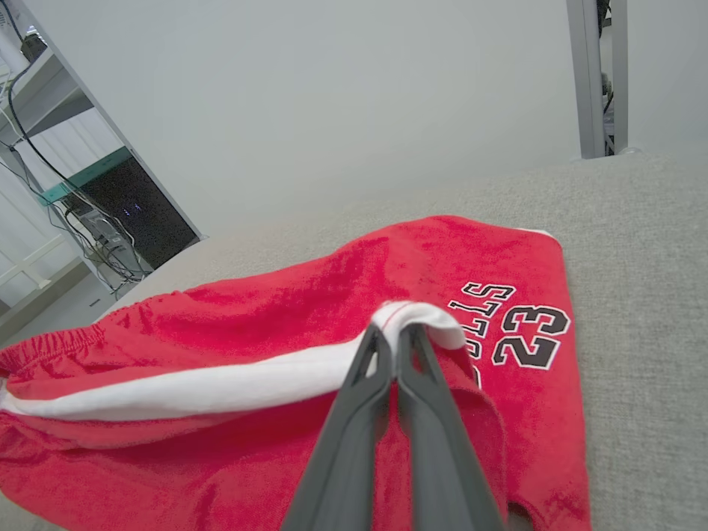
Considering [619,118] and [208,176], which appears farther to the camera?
[208,176]

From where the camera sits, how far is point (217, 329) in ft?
0.719

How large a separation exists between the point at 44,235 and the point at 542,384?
2.192m

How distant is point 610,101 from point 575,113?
0.045 m

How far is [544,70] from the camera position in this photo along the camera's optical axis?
0.442m

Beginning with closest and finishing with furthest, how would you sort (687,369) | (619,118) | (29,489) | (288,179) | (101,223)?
(687,369) < (29,489) < (619,118) < (288,179) < (101,223)

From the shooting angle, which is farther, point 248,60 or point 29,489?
point 248,60

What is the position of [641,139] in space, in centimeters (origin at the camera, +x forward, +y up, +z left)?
(45.2, 17.2, -39.0)

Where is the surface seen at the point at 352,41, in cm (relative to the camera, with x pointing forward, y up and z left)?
(49.6, 30.7, 0.2)

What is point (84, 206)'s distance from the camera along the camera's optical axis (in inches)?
48.14

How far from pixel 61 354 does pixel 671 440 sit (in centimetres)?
30.5

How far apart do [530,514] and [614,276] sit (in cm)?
13.3

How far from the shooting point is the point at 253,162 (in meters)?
0.726

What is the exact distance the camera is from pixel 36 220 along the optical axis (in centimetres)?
171.9

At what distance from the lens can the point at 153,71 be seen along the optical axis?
2.160 ft

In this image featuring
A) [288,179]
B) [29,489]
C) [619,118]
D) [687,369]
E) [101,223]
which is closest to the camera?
[687,369]

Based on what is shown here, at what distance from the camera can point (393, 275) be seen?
0.198 meters

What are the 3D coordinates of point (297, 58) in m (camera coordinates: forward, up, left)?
(0.545, 0.307, 0.083)

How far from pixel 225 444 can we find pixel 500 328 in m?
0.141

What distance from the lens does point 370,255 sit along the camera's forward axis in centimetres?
21.2

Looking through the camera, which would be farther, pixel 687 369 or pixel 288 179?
pixel 288 179

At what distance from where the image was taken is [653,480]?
10.9cm

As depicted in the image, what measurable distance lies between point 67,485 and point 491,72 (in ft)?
1.855
